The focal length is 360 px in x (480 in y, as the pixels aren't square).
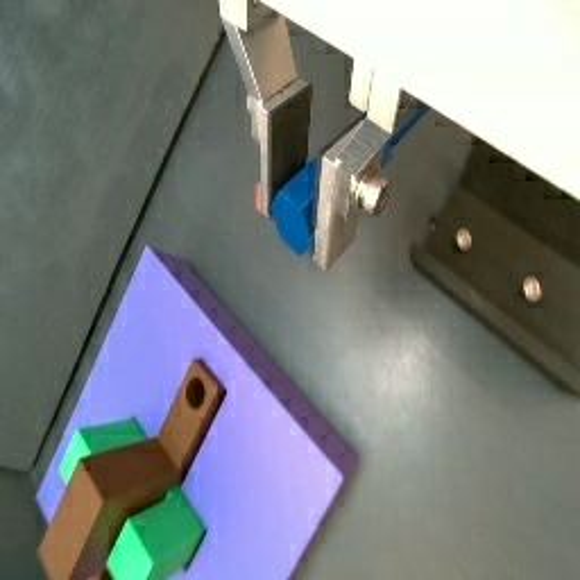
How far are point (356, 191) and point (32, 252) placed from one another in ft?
1.293

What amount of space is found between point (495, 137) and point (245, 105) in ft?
1.099

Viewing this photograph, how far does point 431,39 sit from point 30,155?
1.347 ft

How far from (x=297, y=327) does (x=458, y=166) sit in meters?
0.165

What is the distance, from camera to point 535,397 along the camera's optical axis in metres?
0.244

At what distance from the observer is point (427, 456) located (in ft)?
0.880

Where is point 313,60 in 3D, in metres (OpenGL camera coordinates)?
(0.029, 0.167, -0.339)

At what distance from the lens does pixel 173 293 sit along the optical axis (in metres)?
0.312

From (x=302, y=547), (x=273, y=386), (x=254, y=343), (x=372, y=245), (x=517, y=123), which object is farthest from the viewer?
(x=254, y=343)

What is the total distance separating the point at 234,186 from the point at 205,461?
0.199 meters

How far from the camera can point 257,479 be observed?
0.264 meters

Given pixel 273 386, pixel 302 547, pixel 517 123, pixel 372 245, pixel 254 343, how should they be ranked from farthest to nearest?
pixel 254 343 → pixel 372 245 → pixel 273 386 → pixel 302 547 → pixel 517 123

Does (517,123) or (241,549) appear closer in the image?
(517,123)

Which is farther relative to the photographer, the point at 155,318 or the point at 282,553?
the point at 155,318

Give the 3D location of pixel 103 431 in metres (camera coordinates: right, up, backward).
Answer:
(-0.144, -0.084, -0.282)

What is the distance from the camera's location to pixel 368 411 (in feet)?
0.947

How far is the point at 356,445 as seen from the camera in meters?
0.290

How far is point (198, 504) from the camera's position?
0.283 m

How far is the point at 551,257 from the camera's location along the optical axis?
9.53 inches

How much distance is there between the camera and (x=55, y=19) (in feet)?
1.091

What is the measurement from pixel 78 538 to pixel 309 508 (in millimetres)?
150

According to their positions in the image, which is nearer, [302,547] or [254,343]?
[302,547]

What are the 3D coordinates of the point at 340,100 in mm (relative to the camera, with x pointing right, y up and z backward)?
(53, 132, -323)
